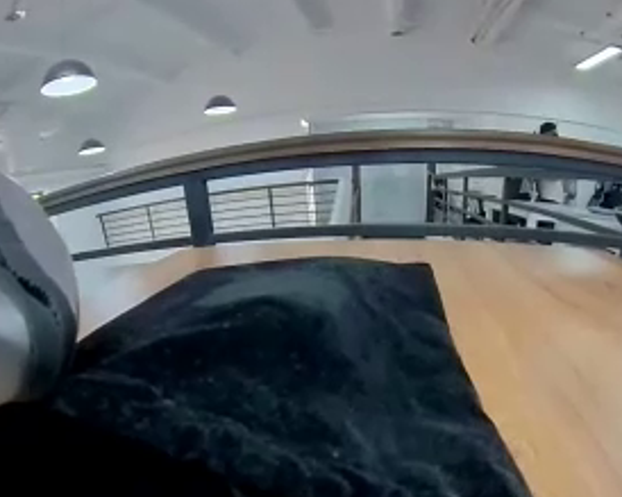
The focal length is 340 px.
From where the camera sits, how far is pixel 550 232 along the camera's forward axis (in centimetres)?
79.4

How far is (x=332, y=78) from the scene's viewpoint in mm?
5576

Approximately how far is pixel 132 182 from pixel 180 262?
0.437m

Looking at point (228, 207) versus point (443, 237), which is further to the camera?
point (228, 207)

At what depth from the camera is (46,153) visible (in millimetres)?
5271

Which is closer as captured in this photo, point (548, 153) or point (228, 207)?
point (548, 153)

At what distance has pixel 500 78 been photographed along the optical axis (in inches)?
200.67

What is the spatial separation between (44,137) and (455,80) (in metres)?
6.599

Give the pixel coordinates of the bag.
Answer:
(273,371)

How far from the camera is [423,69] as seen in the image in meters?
5.269

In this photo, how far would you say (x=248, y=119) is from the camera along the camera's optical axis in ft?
19.934

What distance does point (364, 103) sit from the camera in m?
5.748

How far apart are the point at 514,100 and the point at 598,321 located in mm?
6312

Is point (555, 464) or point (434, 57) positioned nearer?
point (555, 464)

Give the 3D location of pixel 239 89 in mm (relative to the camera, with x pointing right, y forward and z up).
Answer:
(-1157, 5792, 2680)

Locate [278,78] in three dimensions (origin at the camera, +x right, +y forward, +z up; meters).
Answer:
(-0.518, 5.644, 2.775)

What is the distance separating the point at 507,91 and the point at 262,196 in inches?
173.52

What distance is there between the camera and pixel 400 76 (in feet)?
17.738
